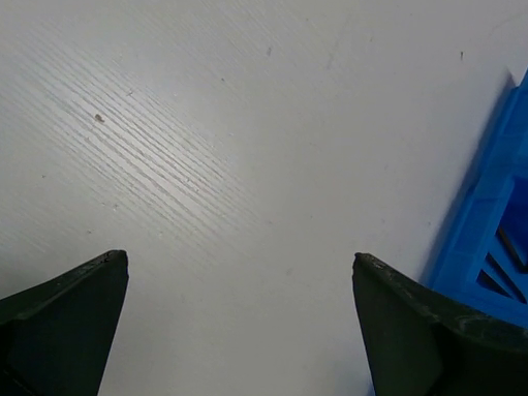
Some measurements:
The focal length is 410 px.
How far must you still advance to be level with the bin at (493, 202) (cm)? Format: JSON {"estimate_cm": 20.0}
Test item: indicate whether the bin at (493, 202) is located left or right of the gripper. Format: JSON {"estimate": "right"}
